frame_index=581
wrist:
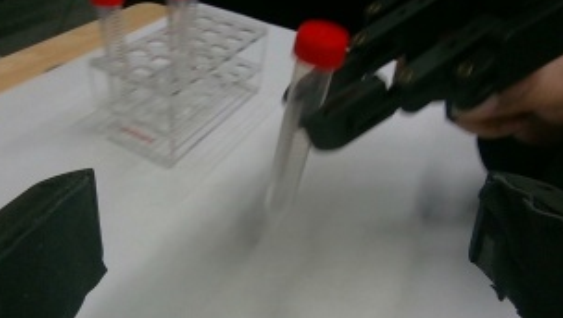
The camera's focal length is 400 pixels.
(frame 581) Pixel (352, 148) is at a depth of 39cm.
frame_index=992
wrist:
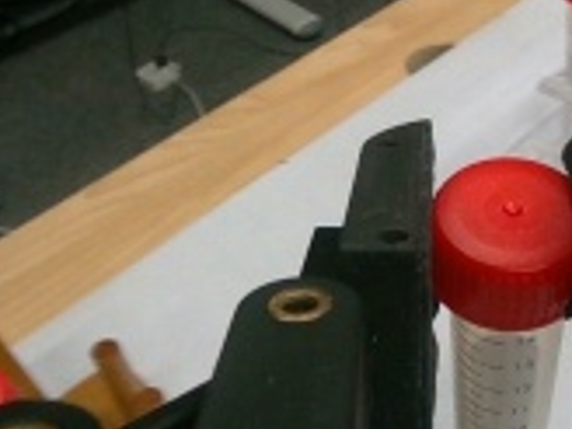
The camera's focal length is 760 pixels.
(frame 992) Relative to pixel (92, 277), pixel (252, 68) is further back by 119cm.
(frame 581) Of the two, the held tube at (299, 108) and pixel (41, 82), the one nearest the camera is the held tube at (299, 108).
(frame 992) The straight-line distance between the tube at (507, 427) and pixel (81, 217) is 39cm.
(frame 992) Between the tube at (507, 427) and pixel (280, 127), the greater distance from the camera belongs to pixel (280, 127).
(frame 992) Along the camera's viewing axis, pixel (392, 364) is 8cm out.
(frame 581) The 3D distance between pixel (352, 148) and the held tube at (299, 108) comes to 21cm.
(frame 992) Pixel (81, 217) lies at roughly 47cm from the camera.
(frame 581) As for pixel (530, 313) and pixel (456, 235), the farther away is pixel (456, 235).
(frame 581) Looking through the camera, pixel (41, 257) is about 7cm away.
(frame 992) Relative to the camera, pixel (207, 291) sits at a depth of 39cm.
